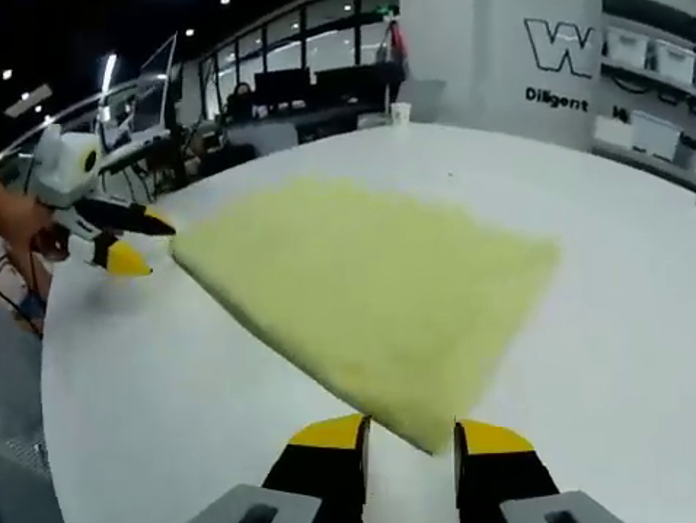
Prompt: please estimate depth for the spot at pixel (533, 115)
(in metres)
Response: 1.96 metres.

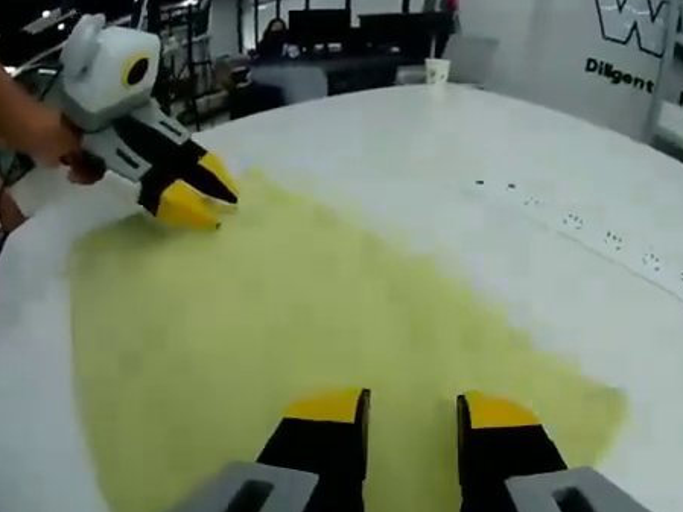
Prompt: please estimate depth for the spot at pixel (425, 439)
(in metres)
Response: 0.11 metres.

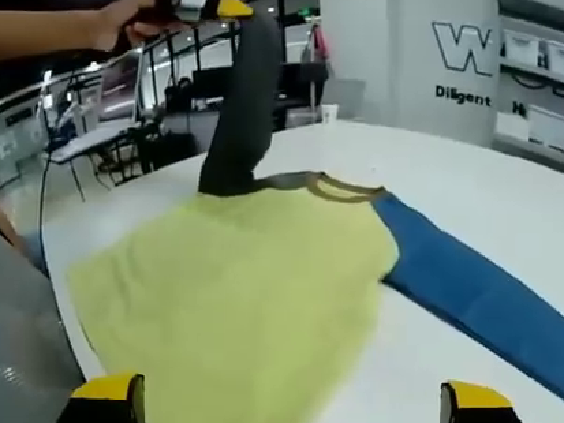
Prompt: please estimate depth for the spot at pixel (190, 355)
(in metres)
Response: 0.20 metres.

